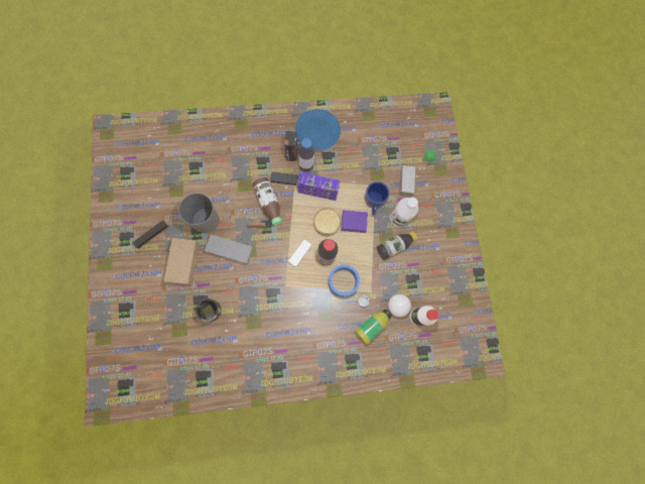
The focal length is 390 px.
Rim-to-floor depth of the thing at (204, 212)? approximately 0.119 m
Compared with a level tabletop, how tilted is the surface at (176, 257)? approximately 0°
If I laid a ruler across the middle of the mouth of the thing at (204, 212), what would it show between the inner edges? approximately 0.093 m
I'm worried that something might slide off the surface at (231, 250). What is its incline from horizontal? approximately 0°
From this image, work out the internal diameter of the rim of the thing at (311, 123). approximately 0.149 m
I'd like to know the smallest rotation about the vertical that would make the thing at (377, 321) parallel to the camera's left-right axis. approximately 41°
